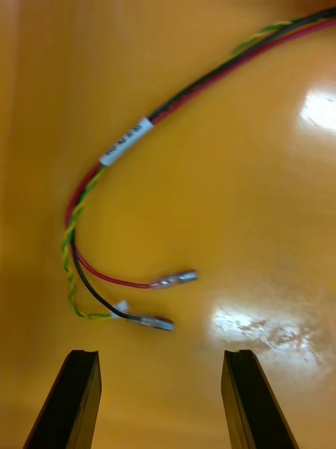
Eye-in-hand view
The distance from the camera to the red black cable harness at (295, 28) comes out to 3.8 inches.
